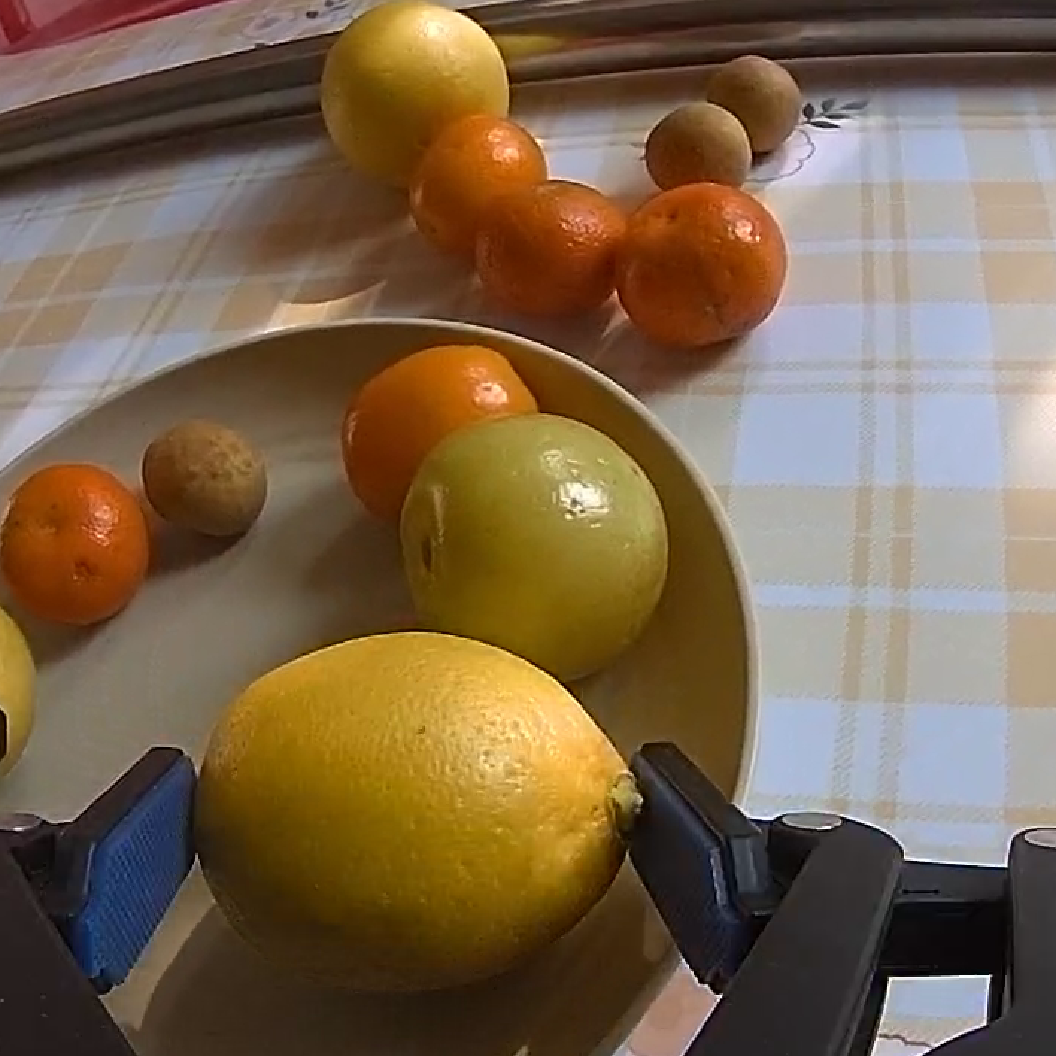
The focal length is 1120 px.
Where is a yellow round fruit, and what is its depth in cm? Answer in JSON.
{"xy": [409, 809], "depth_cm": 12.1}
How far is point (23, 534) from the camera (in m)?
0.235
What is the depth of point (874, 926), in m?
0.075
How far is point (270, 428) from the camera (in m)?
0.262
